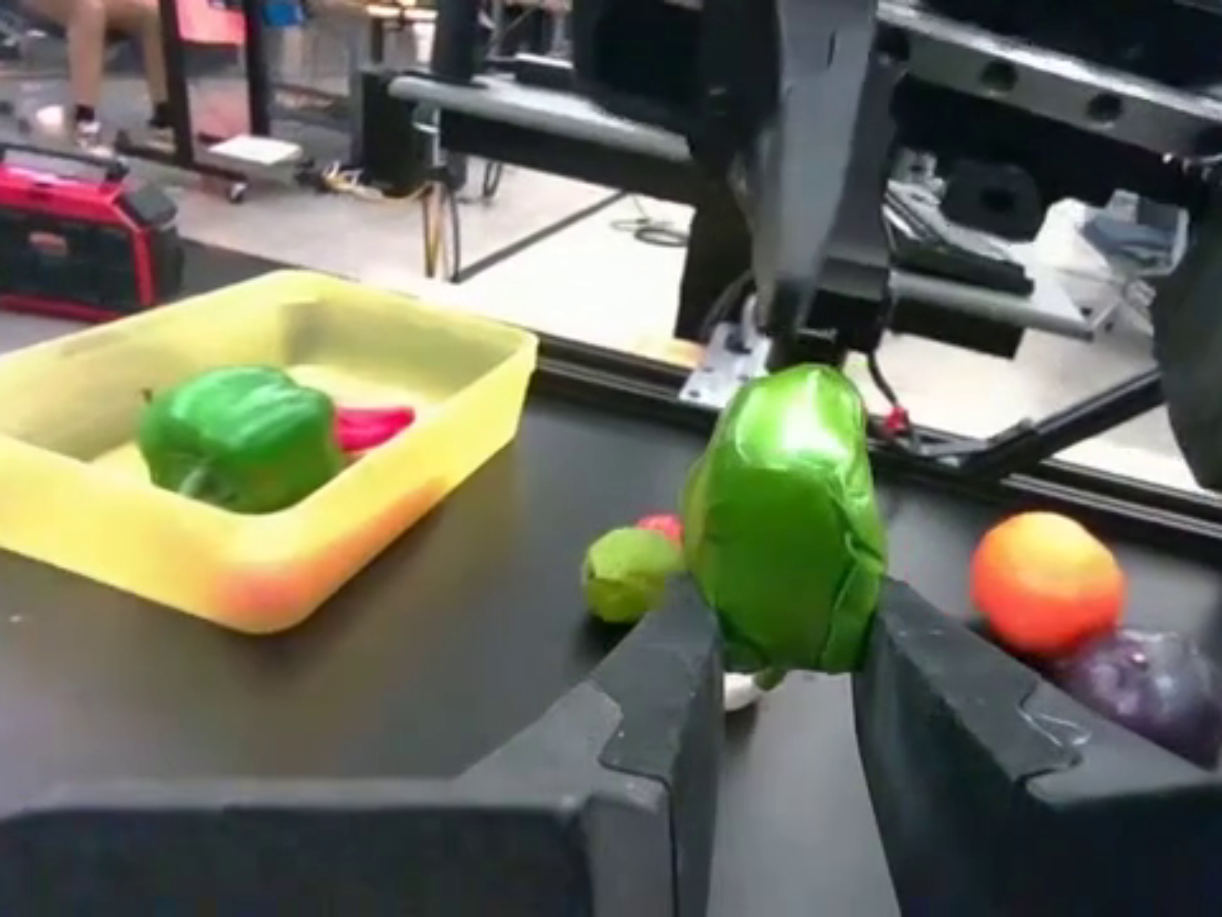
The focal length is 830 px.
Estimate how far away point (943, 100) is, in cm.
15.7
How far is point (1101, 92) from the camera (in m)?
0.145
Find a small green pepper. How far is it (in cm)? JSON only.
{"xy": [785, 518], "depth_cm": 8.7}
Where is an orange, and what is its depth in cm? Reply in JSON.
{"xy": [1047, 579], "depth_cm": 40.6}
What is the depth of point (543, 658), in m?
0.369
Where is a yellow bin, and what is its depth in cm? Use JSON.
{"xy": [273, 533], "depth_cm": 32.2}
